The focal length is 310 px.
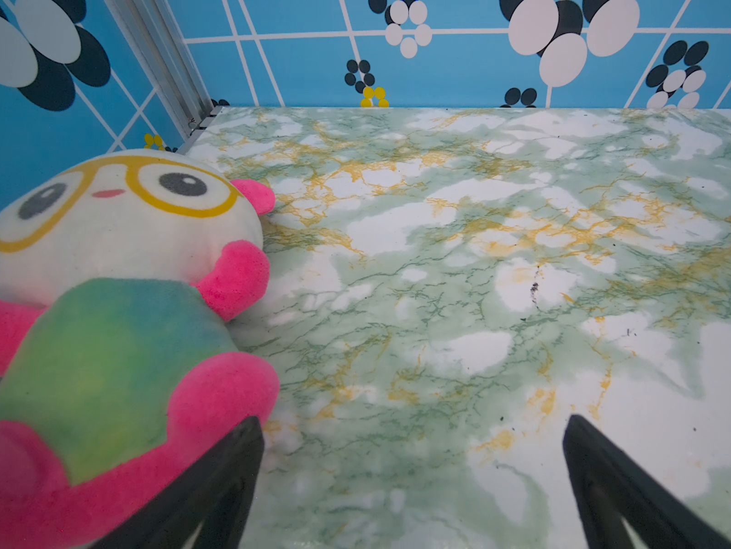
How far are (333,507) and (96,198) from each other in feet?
0.565

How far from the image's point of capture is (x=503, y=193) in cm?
25.6

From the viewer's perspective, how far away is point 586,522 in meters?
0.078

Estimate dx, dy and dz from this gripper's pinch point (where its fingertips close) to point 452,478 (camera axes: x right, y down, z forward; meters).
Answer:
(0.029, 0.046, 0.052)

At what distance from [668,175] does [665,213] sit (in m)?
0.058

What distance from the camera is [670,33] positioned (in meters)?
0.289

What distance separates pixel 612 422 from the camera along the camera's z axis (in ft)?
0.485

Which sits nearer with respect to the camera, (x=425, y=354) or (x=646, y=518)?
(x=646, y=518)

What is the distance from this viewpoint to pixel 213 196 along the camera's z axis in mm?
185

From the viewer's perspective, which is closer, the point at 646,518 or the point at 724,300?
the point at 646,518

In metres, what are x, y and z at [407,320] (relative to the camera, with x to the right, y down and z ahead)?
(0.029, 0.027, 0.198)

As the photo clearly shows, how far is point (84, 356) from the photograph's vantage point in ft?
0.421

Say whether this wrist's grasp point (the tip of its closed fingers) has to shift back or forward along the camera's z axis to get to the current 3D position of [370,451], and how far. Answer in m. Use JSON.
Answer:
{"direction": "forward", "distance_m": 0.064}

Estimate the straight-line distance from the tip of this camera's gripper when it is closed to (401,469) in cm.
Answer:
7.2

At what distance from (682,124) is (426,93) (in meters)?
0.302

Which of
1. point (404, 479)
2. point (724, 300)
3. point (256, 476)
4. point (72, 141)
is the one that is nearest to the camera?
point (256, 476)

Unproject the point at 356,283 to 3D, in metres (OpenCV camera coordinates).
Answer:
(-0.004, 0.005, 0.220)

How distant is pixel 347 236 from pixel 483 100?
285 millimetres

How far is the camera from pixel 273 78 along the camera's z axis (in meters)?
0.401

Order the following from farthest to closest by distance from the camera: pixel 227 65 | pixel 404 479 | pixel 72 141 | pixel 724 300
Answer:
pixel 227 65, pixel 72 141, pixel 724 300, pixel 404 479

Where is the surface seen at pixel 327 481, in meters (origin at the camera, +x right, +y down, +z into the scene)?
(-0.016, 0.091, 0.157)

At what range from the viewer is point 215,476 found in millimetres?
83

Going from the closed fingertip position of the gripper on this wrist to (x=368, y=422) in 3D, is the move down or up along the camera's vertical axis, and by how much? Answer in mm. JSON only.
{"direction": "down", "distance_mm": 28}

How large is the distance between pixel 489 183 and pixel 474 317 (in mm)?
134

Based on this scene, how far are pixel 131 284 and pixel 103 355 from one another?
30 mm

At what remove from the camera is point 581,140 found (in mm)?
291

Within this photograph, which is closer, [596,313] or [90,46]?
[596,313]
